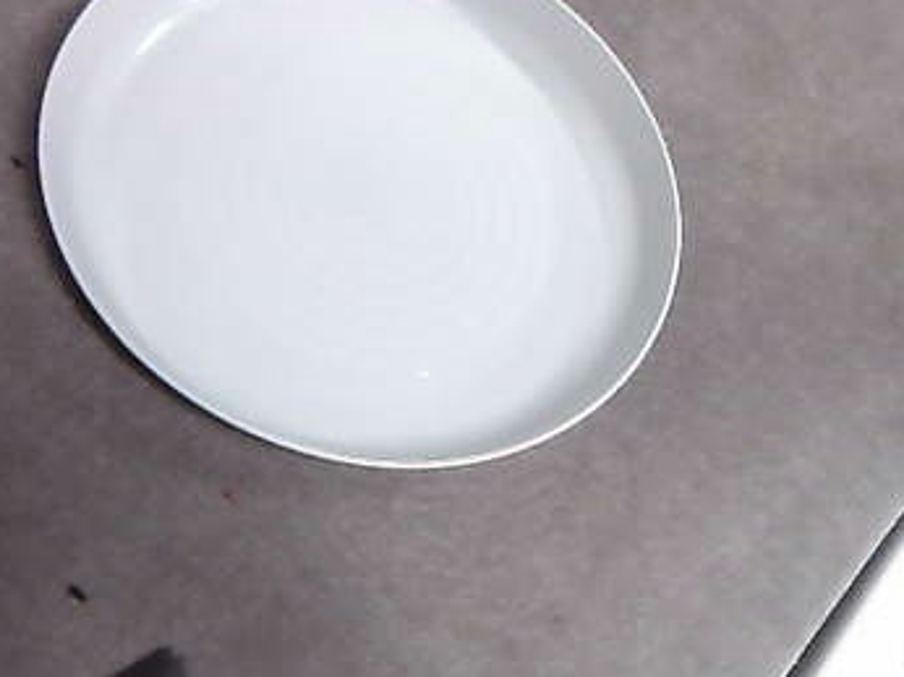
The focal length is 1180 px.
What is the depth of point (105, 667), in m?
0.285
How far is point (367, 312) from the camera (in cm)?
34.1
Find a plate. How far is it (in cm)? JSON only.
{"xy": [361, 179], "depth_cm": 35.9}
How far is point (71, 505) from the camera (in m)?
0.297
